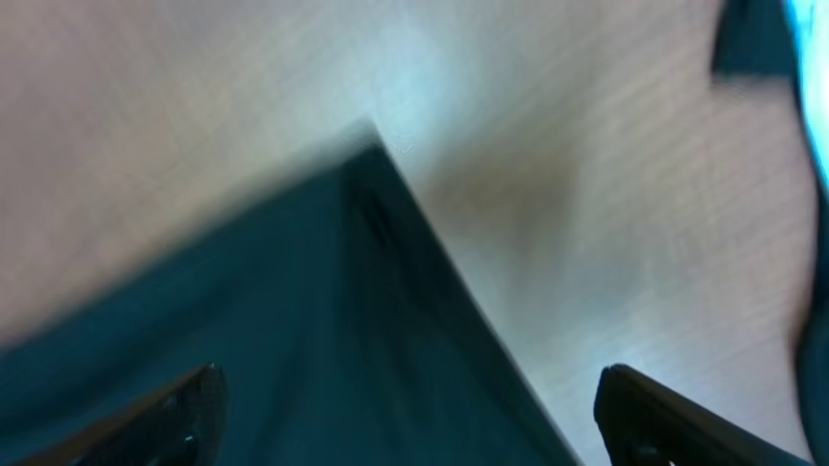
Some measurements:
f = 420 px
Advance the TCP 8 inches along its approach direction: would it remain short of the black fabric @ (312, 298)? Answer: No.
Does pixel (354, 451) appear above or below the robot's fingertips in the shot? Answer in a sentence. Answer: Pixel (354, 451) appears below the robot's fingertips in the shot.
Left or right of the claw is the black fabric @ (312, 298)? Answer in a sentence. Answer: The answer is left.
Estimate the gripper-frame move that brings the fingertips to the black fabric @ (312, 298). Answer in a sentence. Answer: Go 2.3 inches left, 2.5 inches down and 5.2 inches forward.
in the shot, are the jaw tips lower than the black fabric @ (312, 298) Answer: Yes.
